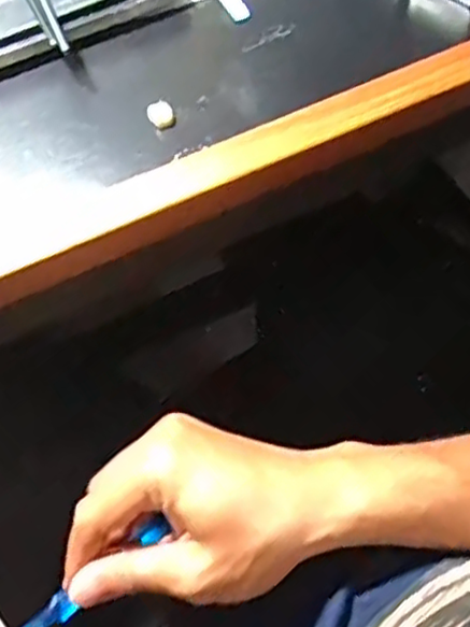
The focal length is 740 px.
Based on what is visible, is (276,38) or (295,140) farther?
(276,38)

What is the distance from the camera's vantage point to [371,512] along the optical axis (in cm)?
35.4

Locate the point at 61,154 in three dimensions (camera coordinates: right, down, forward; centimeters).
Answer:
(-8.6, -7.9, 36.5)

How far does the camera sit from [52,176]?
0.36m

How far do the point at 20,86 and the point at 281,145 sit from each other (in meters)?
0.15

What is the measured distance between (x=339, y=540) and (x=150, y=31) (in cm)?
28.3

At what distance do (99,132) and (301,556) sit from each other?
0.735 ft

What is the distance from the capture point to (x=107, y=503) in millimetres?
361

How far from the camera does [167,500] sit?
0.35 metres

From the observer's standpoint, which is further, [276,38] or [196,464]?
[276,38]

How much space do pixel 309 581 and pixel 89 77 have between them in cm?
30.1

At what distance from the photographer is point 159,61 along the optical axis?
39.1 centimetres

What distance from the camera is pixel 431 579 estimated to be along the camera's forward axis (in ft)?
1.20

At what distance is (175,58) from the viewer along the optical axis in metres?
0.39

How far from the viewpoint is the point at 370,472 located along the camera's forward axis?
1.180ft

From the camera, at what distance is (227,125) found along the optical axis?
14.20 inches

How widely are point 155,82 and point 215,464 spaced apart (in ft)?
0.64

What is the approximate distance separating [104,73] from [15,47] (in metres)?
0.05

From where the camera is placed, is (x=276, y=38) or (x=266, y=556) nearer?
(x=266, y=556)

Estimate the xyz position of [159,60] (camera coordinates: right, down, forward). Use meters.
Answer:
(-0.041, -0.137, 0.391)

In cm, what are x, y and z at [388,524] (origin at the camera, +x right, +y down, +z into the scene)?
(7.1, 9.6, 35.5)
